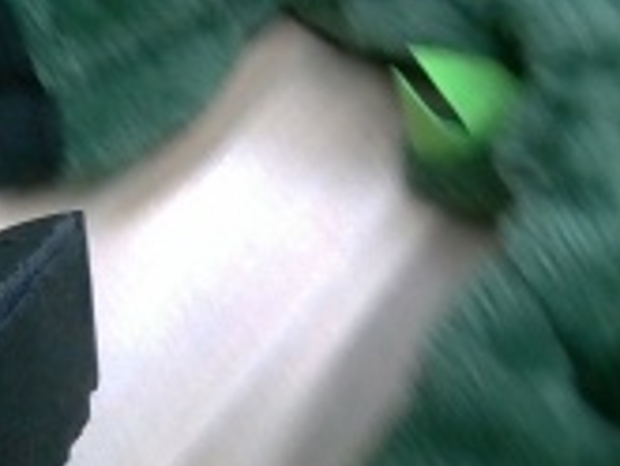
Operator: Please estimate how far point x=163, y=227 lies from point x=565, y=174. (in mm) Digits only.
Robot: 70
Operator: which one is more distant point x=170, y=219 or point x=385, y=441
Robot: point x=170, y=219
Operator: If I drew a straight line from point x=385, y=441 to point x=501, y=114, how long would it be? (in mm) Digits only.
Robot: 57
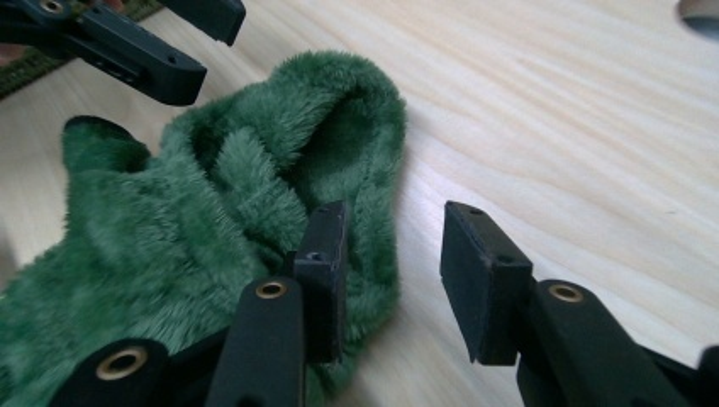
Operator: Please estimate how far point x=156, y=77 lies from point x=219, y=221. (in mm) Digits only.
Robot: 64
Operator: which one is more distant point x=455, y=356 or point x=604, y=163
Robot: point x=604, y=163
Operator: If I drew a straight line from point x=107, y=238 to point x=601, y=195, how long would it be? (in mm) Digits only.
Robot: 193
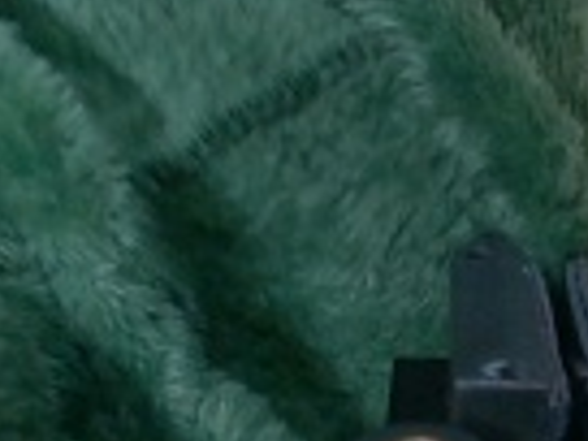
Operator: Please estimate how far point x=499, y=67 lies from point x=512, y=110. (in mm) Digits only.
Robot: 5
Operator: If I drew a straight line from point x=538, y=365 to point x=451, y=231, how long would it be? (in mm) Digits only.
Robot: 29
